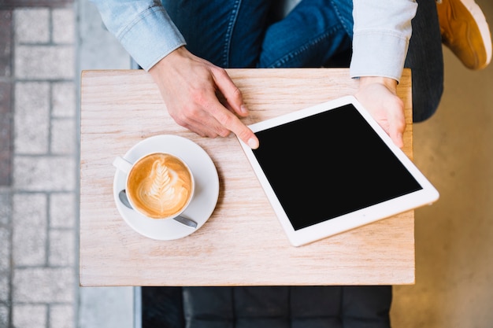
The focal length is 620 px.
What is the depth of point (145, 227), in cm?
84.8
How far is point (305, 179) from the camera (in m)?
0.805
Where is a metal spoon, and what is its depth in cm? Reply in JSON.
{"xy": [176, 219], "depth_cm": 82.9}
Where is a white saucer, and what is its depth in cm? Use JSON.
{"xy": [200, 193], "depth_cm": 85.5}
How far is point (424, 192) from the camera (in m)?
0.772
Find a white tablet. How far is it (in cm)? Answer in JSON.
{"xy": [333, 170], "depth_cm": 80.8}
